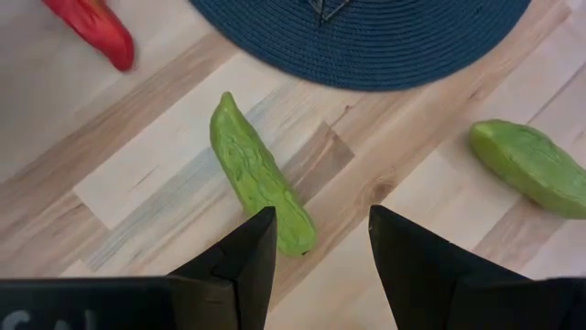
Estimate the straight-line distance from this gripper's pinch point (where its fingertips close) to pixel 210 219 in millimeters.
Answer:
151

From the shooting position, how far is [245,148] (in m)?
0.207

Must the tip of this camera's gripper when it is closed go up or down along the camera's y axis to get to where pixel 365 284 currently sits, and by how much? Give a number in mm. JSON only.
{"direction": "down", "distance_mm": 78}

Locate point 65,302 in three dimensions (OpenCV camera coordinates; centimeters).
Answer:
(-2.9, 1.7, 3.6)

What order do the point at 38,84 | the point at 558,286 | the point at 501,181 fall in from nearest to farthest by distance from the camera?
the point at 558,286 → the point at 38,84 → the point at 501,181

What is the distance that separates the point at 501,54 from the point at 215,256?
32.5cm

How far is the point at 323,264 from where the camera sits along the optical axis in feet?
0.802

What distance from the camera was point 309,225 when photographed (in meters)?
0.213

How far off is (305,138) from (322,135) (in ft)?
0.050

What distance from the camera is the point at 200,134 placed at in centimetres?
24.0

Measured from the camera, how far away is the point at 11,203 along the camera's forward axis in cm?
22.0

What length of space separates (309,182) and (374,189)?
0.188 feet

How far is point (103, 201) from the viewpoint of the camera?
22.8 cm

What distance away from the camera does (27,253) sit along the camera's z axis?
21.9 centimetres

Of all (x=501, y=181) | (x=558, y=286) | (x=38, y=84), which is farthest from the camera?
(x=501, y=181)

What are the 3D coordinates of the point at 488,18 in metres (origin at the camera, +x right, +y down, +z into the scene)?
(0.181, -0.141, 0.276)

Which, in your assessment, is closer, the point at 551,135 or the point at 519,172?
the point at 519,172

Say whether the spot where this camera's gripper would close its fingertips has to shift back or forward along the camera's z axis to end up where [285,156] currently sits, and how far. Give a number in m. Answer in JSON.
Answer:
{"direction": "forward", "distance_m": 0.138}

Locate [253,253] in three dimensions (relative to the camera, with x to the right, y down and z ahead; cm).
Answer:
(-1.0, 2.0, 7.0)

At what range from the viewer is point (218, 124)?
0.208 m

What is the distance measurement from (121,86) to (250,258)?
0.228 metres

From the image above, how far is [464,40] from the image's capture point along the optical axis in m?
0.271

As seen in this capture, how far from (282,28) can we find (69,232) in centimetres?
23.4

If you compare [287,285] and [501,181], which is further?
[501,181]

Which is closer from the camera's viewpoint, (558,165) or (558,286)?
(558,286)

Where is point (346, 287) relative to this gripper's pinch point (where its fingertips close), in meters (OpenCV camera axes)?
(0.032, 0.080, 0.136)

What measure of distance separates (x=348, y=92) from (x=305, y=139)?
5.7 cm
